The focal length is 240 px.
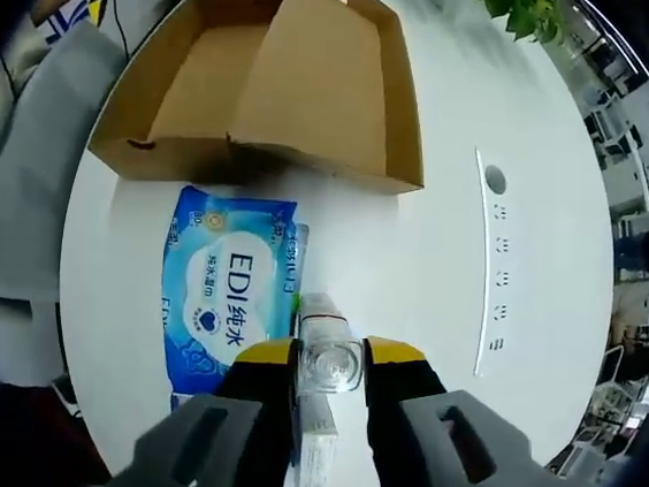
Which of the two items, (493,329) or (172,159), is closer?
(172,159)

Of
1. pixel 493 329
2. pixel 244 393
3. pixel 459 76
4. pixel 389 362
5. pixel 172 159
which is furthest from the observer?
pixel 459 76

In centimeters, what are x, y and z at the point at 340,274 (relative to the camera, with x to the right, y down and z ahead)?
(1.4, 2.9, 22.1)

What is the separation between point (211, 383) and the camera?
0.16m

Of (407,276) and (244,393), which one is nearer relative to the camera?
(244,393)

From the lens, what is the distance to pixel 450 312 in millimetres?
226

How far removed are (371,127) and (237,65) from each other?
20.0cm

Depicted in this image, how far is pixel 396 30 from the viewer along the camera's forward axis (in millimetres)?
224

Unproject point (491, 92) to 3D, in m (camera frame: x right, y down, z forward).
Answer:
(0.288, -0.257, 0.282)

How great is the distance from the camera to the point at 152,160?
0.16 metres

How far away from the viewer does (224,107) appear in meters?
0.23

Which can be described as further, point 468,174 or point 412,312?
point 468,174

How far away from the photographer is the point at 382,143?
23.0 centimetres

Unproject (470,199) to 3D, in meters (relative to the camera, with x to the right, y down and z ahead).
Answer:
(0.171, -0.050, 0.245)

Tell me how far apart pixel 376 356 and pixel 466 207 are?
0.739 ft

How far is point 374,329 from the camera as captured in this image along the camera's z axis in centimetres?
21.7

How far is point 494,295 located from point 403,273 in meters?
0.13

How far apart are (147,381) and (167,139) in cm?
25.1

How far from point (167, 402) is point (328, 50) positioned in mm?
420

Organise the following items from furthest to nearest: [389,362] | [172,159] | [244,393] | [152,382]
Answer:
[152,382] → [172,159] → [389,362] → [244,393]

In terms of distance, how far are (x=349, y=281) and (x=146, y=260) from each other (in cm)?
21.0

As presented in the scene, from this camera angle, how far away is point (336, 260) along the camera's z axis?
22.3 cm

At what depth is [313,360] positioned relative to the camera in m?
0.10
